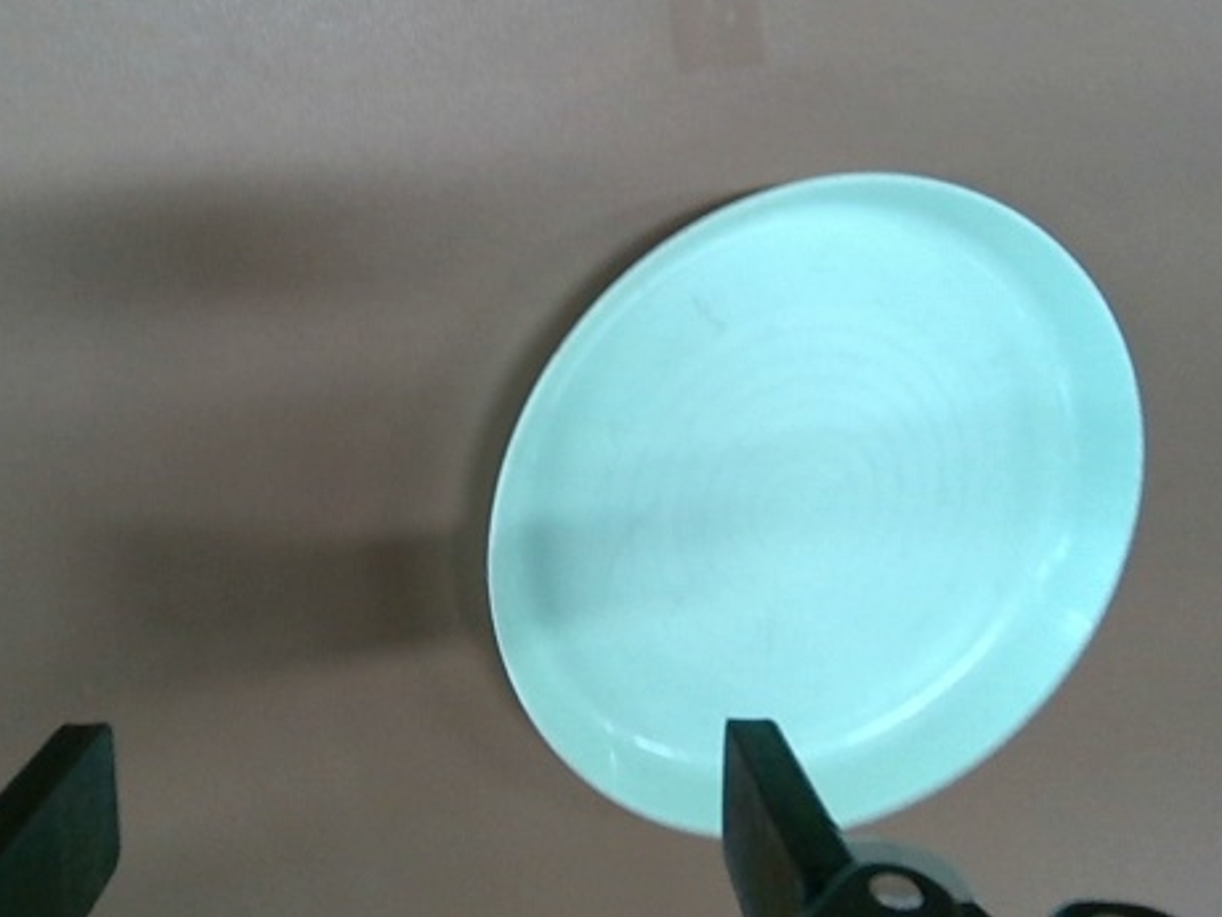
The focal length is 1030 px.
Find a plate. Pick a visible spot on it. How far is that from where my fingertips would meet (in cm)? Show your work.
Where the fingertips would meet: pixel (419, 743), depth: about 16.4 cm
Plate: pixel (822, 477), depth: about 27.7 cm
Forward = object depth - fingertip depth = 27.7 - 16.4 = 11.3 cm
Right of the fingertips: about 10.1 cm
Down from the fingertips: about -2.9 cm
Distance = sqrt(forward^2 + right^2 + down^2) = sqrt(11.3^2 + 10.1^2 + (-2.9)^2) = 15.4 cm
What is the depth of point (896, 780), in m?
0.300
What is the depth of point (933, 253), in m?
0.265
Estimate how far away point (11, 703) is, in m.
0.247
